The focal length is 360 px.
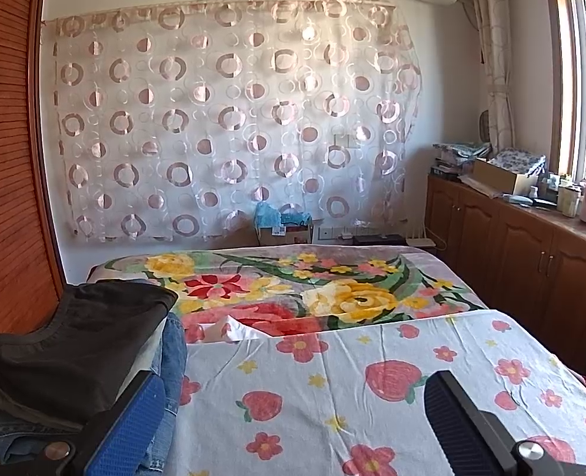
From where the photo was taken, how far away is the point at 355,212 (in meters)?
2.129

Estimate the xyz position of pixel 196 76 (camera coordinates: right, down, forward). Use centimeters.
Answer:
(-51.1, -88.1, 178.4)

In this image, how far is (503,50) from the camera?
1.652 meters

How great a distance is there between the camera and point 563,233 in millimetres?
1176

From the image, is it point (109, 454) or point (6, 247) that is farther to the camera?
point (6, 247)

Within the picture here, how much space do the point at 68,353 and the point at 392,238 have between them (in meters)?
2.011

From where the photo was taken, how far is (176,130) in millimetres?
1851

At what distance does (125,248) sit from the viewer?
6.519 ft

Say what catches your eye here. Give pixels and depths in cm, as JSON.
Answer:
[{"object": "strawberry-print sheet", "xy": [362, 451], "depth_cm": 29.8}, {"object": "floral blanket", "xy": [303, 292], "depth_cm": 113.7}]

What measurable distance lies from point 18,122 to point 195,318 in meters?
0.821

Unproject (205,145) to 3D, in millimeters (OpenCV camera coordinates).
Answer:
(-469, -508, 1906)

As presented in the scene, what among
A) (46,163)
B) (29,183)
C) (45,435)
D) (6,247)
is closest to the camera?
(45,435)

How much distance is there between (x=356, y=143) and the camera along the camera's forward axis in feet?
6.615

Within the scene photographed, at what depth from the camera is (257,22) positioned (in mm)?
1750

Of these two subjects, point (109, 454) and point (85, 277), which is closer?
point (109, 454)

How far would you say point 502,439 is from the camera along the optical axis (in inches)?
2.61

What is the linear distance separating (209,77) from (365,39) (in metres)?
0.894

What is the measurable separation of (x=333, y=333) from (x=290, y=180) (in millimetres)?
1632
